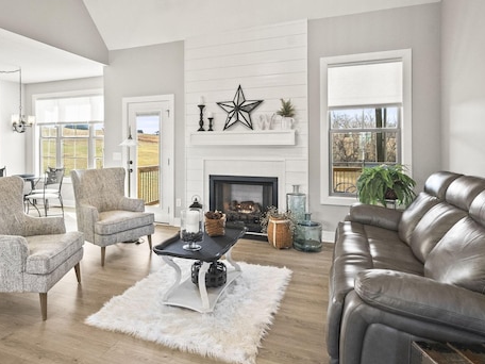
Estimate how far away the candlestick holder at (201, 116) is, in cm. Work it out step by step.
Edges: (201, 104), (201, 131)
Actual span ≈ 39.6 cm
Span in pixels = 131 - 104 = 27 px
Focal length ≈ 360 px
Distance = focal length · actual span / span in pixels = 360 · 39.6 / 27 = 528.0 cm
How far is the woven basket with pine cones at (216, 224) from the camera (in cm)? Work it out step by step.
Edges: (215, 211), (215, 237)
Actual span ≈ 26.3 cm
Span in pixels = 237 - 211 = 26 px
Distance = focal length · actual span / span in pixels = 360 · 26.3 / 26 = 364.2 cm
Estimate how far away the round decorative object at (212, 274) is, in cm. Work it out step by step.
Edges: (190, 274), (227, 274)
Actual span ≈ 30.2 cm
Span in pixels = 227 - 190 = 37 px
Distance = focal length · actual span / span in pixels = 360 · 30.2 / 37 = 293.8 cm
